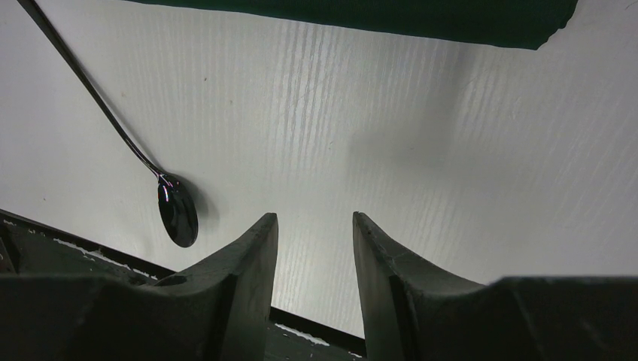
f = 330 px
The off-center distance of the thin black spoon at (178, 210) from the gripper centerline is 9.7 cm left.
